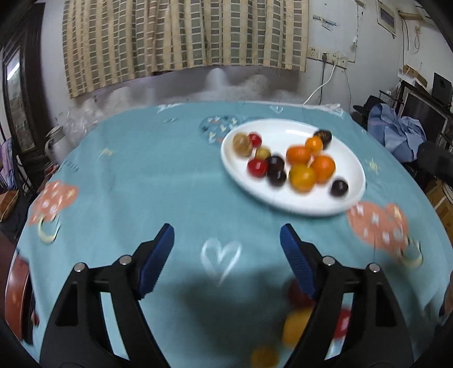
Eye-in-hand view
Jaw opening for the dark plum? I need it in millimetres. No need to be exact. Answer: Roughly 27mm.
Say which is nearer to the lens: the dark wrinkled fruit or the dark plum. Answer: The dark plum.
